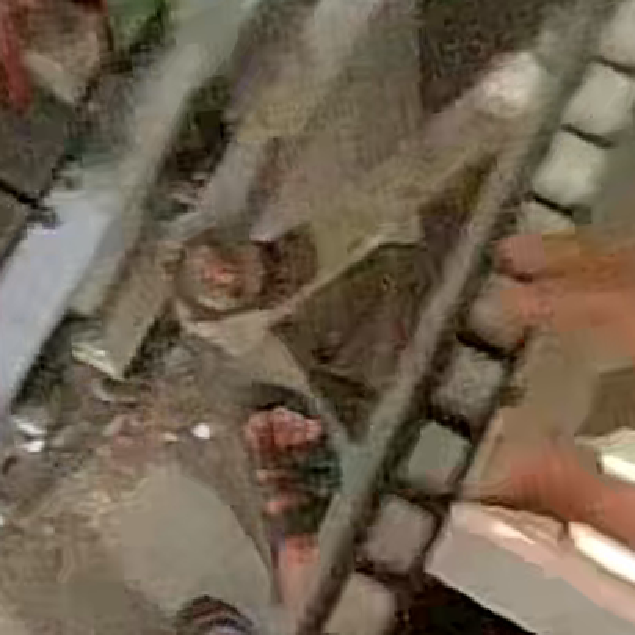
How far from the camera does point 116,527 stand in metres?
1.473

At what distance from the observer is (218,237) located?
0.779 meters

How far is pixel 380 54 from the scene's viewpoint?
0.842 metres

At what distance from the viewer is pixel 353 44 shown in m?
0.837

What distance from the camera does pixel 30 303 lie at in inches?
23.84

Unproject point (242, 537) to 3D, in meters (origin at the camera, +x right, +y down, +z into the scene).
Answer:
(-0.093, 0.272, 1.538)

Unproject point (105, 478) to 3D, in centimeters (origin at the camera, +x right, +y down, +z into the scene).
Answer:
(-25.2, 19.2, 146.7)

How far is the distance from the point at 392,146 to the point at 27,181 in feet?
1.069

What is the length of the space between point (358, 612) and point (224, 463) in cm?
92.6

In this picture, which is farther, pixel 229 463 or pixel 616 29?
pixel 229 463

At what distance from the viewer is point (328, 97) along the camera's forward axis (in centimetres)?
84.0

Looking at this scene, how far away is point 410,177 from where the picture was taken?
0.867 metres

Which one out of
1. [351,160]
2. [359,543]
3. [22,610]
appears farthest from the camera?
[22,610]

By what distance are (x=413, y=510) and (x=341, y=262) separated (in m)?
0.269

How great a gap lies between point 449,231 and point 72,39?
40.1cm

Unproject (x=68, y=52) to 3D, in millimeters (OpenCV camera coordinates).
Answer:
(-106, -113, 524)

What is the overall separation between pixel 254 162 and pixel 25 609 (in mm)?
827

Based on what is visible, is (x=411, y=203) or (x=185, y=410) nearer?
(x=411, y=203)

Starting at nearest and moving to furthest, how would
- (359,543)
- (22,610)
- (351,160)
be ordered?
(359,543) → (351,160) → (22,610)

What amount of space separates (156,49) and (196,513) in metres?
0.968

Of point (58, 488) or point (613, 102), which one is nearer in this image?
point (613, 102)

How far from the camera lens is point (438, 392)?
2.068 feet

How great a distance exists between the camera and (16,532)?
142.4 cm
